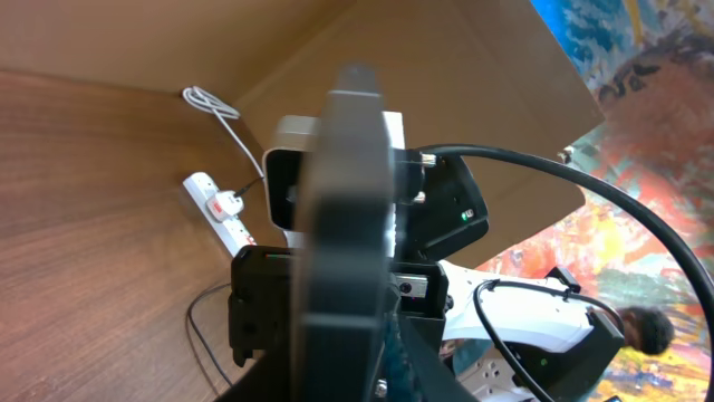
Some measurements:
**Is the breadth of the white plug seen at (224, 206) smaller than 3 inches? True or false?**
True

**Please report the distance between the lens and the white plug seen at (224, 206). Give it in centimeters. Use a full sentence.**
The depth of the white plug seen at (224, 206) is 64.2 centimeters.

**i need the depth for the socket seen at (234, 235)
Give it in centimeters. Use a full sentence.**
Seen from the camera, the socket seen at (234, 235) lies at a depth of 66.3 centimeters.

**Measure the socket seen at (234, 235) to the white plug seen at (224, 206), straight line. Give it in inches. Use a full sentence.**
The distance of the socket seen at (234, 235) from the white plug seen at (224, 206) is about 2.3 inches.

